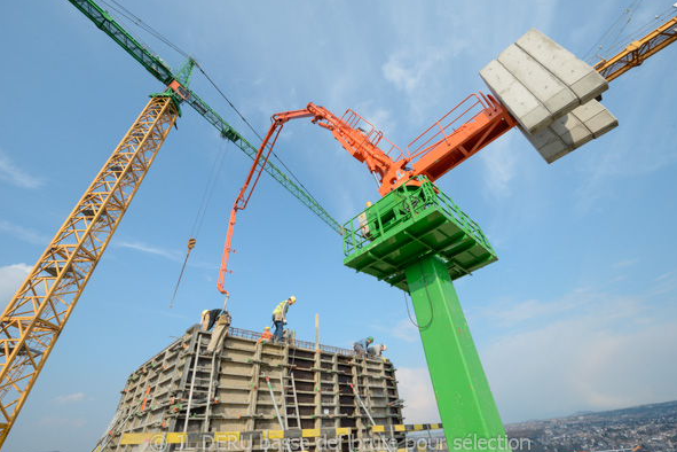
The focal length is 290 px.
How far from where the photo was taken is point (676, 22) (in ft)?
71.5

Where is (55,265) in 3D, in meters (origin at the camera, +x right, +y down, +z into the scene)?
(-19.54, 2.74, 20.30)

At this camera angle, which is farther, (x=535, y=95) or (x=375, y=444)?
(x=375, y=444)

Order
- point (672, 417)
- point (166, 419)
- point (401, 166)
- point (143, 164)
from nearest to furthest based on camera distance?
1. point (166, 419)
2. point (401, 166)
3. point (143, 164)
4. point (672, 417)

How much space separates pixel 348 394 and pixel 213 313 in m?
6.72

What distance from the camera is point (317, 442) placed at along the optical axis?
10.6 metres

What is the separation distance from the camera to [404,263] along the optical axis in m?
9.05

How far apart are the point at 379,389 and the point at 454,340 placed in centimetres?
894

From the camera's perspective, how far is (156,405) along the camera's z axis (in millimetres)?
9806

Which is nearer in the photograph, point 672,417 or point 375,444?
point 375,444

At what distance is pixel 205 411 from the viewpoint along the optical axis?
905cm

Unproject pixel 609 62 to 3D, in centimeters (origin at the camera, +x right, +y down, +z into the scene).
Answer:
(2118, -1270, 2265)

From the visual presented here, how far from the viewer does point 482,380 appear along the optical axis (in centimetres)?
698

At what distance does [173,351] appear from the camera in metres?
10.8

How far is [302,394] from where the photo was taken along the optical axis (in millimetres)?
11443

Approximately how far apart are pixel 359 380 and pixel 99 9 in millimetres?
35825

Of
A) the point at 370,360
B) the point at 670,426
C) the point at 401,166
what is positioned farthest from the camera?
the point at 670,426

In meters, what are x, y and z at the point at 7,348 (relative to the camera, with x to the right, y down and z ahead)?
(-19.81, 7.32, 17.60)

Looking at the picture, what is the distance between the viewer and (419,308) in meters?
7.96

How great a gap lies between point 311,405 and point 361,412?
8.99 feet

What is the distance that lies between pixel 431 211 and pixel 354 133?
8.38 metres

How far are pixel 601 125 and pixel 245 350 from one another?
1381 centimetres

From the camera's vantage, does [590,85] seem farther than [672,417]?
No
